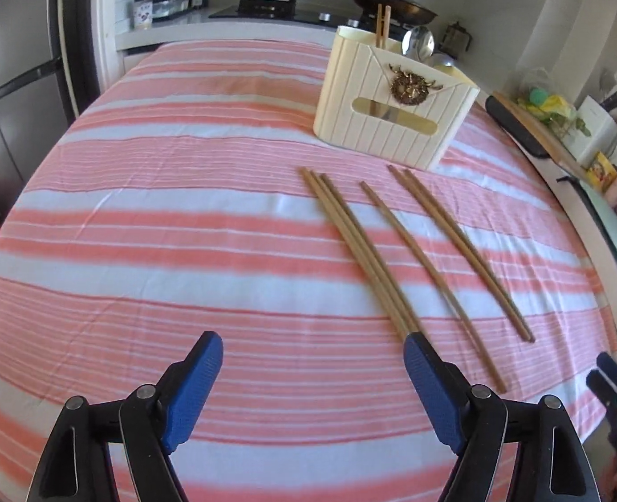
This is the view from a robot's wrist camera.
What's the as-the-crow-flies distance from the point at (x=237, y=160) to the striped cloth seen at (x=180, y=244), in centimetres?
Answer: approx. 10.5 cm
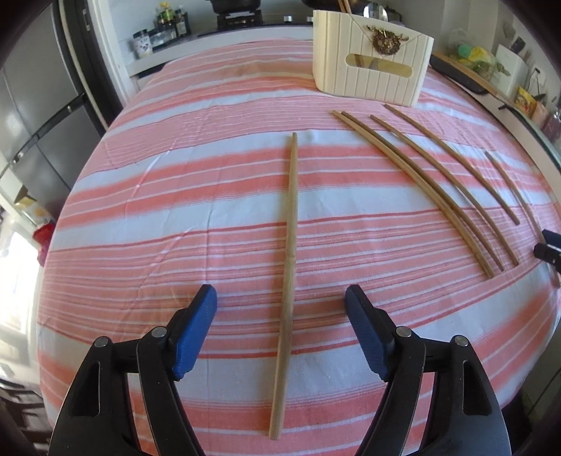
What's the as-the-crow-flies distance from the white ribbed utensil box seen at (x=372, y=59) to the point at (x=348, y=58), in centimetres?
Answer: approx. 3.2 cm
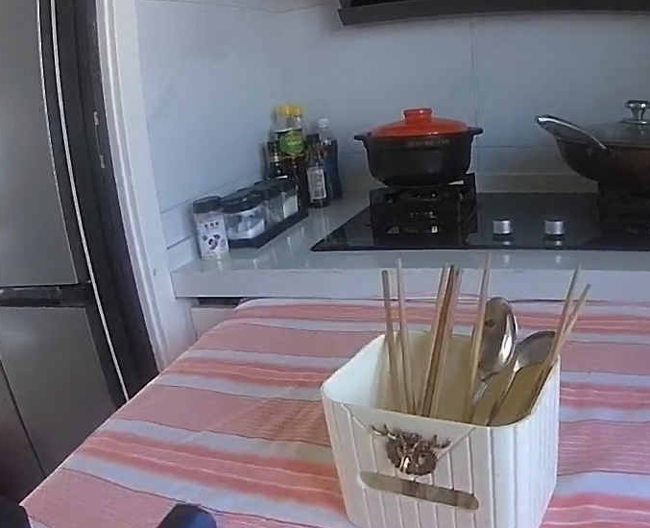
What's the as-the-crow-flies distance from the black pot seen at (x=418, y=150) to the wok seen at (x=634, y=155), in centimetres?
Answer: approx. 39.3 cm
